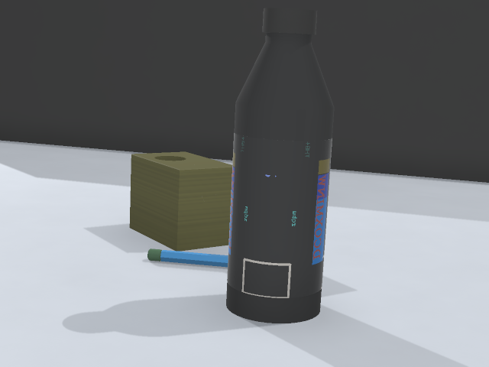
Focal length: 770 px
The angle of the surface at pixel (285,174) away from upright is 0 degrees.
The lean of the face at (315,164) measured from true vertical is 0 degrees.
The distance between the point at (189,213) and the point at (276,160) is 16.8 cm.
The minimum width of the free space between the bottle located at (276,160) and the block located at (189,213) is 10.3 cm.
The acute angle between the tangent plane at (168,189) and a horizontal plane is 90 degrees.
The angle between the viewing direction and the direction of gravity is 80 degrees.
